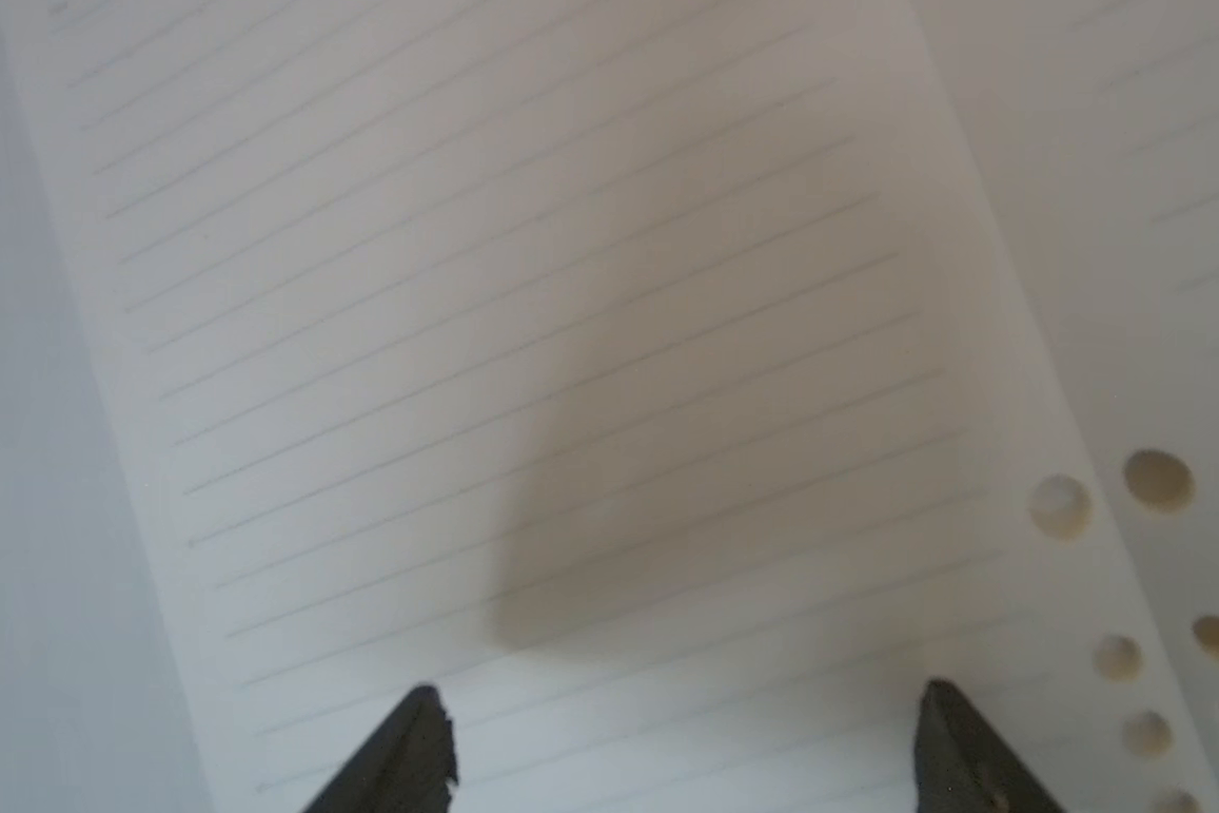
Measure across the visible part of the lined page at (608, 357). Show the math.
Real size ≈ 14.7 cm
Edge pixels: (133, 487), (1002, 250)
Size in pixels = √((1002 - 133)² + (487 - 250)²) = 901 px
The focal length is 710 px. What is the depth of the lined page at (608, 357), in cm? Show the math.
Depth = focal length × real size / size in pixels = 710 × 14.7 / 901 = 11.6 cm
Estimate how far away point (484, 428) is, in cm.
11.3
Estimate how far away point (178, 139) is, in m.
0.124
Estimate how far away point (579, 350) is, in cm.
10.9
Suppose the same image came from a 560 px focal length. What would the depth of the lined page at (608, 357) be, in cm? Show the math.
Depth = focal length × real size / size in pixels = 560 × 14.7 / 901 = 9.1 cm
